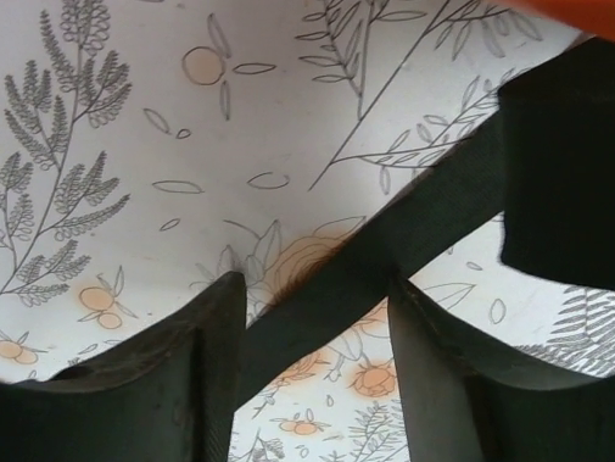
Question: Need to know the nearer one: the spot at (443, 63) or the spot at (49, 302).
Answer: The spot at (443, 63)

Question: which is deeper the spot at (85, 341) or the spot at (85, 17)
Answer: The spot at (85, 341)

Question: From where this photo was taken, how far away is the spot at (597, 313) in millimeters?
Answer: 162mm

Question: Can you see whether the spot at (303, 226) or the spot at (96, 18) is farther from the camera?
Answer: The spot at (303, 226)

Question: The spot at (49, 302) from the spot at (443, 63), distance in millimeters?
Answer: 141mm

